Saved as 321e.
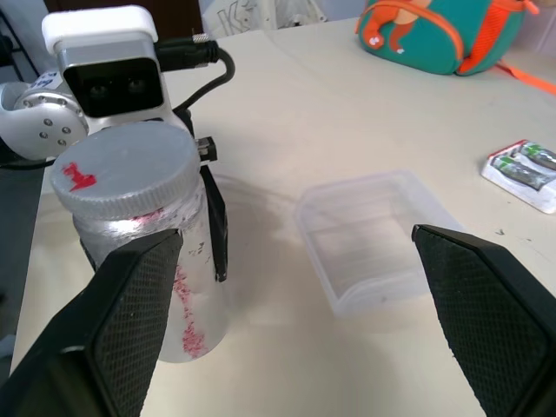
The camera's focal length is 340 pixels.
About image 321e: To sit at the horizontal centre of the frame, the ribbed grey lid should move right.
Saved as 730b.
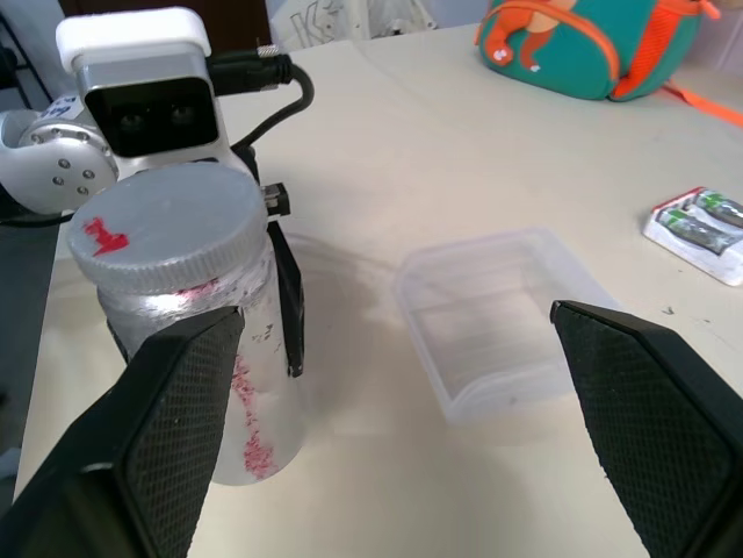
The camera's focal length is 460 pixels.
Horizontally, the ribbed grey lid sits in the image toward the left.
